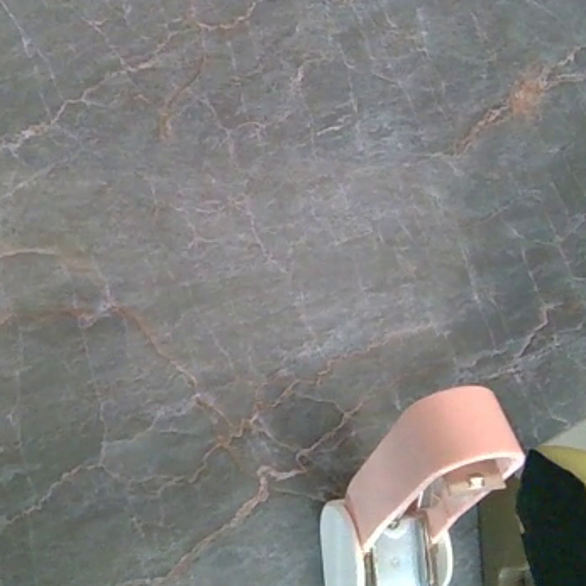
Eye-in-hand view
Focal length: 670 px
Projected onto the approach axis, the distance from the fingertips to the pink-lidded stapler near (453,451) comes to 31 mm.
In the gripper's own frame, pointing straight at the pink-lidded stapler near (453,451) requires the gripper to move down.
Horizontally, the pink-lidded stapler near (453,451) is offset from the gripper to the right.
